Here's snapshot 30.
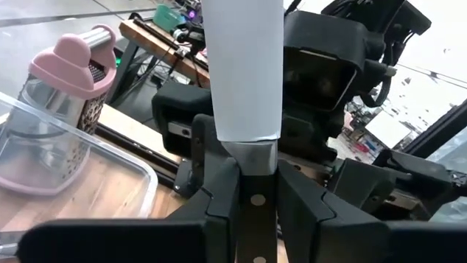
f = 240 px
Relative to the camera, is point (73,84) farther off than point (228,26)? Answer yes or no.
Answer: Yes.
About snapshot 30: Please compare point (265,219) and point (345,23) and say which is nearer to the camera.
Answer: Point (265,219) is in front.
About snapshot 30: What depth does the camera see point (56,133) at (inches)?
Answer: The camera is 13 in from point (56,133).
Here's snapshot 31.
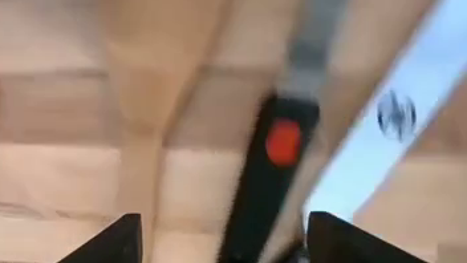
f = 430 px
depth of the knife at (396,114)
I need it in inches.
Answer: 8 in or so.
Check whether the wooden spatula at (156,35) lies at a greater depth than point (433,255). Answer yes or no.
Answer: No.
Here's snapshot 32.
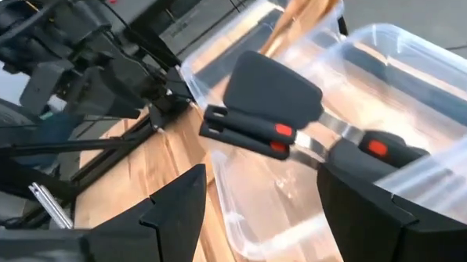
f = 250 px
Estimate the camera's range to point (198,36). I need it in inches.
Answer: Somewhere near 117 in.
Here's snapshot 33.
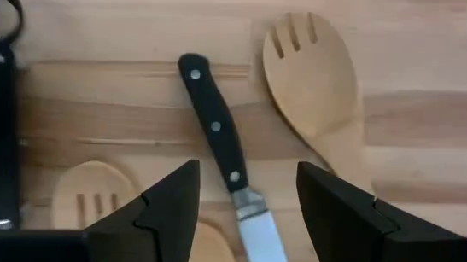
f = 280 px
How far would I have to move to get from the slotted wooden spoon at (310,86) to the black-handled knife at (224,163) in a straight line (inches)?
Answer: I'd say 3 in.
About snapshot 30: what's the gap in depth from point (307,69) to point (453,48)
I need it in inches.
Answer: Point (453,48) is farther by 140 in.
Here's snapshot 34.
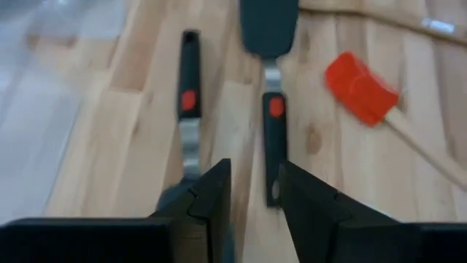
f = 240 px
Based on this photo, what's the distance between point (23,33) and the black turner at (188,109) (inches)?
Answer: They're about 9 in apart.
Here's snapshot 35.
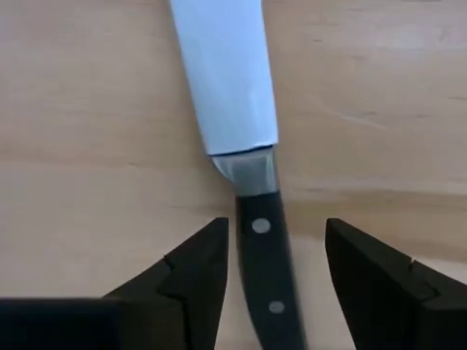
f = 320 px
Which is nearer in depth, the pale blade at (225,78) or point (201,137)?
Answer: The pale blade at (225,78) is in front.
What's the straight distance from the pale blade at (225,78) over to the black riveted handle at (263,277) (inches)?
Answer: Around 3 in, point to point.
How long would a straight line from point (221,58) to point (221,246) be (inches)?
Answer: Approximately 2 in.
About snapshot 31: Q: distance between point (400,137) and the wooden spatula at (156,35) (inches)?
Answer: Roughly 5 in in a straight line.
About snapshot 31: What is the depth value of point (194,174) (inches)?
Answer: It's roughly 9 in from the lens.
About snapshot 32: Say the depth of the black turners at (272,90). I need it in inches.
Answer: It's roughly 12 in from the lens.
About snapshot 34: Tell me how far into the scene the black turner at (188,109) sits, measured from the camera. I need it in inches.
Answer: The black turner at (188,109) sits about 9 in away.
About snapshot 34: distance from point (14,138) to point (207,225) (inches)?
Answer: Close to 12 in.
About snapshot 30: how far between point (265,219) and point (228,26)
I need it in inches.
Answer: 3 in
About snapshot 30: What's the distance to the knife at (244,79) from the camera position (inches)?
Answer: Looks like 3 in.
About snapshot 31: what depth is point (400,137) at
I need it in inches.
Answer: Estimated at 9 in.
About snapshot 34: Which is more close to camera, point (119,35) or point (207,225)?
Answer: I'd say point (207,225).
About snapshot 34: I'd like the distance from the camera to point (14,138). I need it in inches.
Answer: Estimated at 10 in.
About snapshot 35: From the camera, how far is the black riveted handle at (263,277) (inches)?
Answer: Somewhere near 5 in.
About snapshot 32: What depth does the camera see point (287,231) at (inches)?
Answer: Roughly 8 in from the viewpoint.
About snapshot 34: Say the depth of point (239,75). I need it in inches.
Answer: Close to 11 in.
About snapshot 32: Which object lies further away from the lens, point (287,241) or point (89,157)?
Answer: Point (89,157) is more distant.
